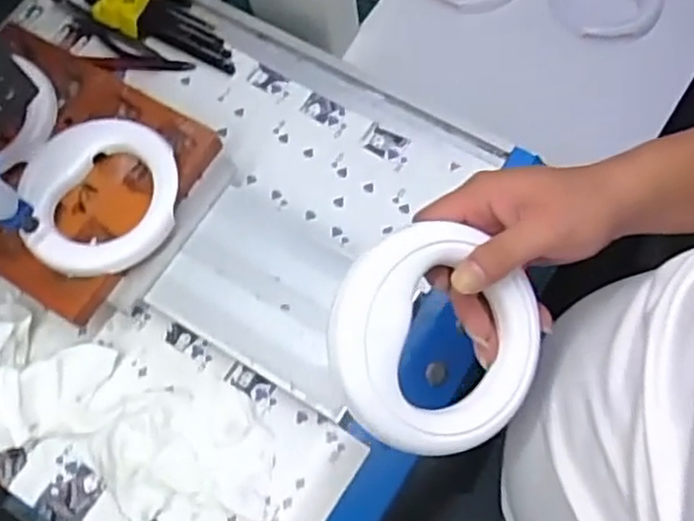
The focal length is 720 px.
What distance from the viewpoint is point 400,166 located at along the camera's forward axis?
2.109 ft

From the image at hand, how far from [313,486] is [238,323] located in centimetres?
14.0

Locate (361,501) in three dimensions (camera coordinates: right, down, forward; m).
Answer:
(0.011, 0.185, 0.554)

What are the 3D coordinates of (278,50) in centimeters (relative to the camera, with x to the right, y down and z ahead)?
(-6.7, -20.4, 70.8)

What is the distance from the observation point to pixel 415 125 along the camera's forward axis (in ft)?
2.147

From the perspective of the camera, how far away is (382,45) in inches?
35.21

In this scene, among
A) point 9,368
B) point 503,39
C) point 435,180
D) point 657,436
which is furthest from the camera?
point 503,39

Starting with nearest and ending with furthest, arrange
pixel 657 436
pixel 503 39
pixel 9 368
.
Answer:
pixel 657 436 < pixel 9 368 < pixel 503 39

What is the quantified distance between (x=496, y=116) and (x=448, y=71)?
85 mm

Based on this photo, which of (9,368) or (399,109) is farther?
(399,109)

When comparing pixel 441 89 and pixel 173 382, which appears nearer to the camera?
pixel 173 382

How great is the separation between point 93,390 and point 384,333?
30.2cm

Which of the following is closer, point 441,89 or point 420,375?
point 420,375

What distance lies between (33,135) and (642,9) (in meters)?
0.688

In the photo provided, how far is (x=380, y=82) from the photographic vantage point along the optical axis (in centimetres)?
90.0

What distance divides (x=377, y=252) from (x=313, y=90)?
12.55 inches

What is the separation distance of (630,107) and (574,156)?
0.090 metres

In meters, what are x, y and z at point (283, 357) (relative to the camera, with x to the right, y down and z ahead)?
(-0.049, 0.075, 0.562)

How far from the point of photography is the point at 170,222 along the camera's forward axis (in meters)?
0.579

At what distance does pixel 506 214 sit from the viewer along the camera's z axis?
0.419 metres

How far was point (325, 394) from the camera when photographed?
1.778ft

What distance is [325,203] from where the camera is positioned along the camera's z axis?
0.642 m

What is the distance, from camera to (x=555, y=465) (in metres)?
0.457
